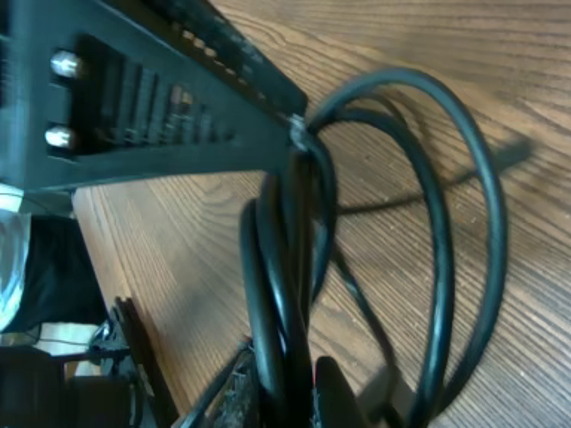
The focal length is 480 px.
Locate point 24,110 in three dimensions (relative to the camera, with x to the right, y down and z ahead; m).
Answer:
(-0.070, -0.028, 0.130)

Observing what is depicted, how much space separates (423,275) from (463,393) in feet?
0.21

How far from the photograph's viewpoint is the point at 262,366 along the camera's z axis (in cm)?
8.4

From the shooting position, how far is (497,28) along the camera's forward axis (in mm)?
265

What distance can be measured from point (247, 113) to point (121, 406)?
0.41 m

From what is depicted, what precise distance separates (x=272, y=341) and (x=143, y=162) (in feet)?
0.26

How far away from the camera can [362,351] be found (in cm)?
29.9

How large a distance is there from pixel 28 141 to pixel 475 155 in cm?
20.5

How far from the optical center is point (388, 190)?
307mm

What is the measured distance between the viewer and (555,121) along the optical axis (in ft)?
0.76

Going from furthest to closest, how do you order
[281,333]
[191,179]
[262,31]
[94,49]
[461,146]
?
[191,179], [262,31], [461,146], [94,49], [281,333]

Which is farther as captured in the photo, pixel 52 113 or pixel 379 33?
pixel 379 33

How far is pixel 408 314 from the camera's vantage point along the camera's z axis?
0.28 metres

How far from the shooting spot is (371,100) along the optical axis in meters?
0.33

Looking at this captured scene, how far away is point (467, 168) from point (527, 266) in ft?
0.21

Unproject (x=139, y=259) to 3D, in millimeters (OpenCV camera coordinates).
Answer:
(-181, 56, 608)

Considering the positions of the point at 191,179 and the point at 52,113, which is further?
the point at 191,179

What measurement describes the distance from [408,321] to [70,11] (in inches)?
9.06

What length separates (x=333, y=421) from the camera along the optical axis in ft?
0.22

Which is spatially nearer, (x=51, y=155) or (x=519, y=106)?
(x=51, y=155)

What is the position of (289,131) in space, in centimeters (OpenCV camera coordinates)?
(0.1, -2.4, 14.1)

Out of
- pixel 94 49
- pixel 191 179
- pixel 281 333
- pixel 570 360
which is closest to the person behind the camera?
pixel 281 333

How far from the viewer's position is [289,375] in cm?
8.4
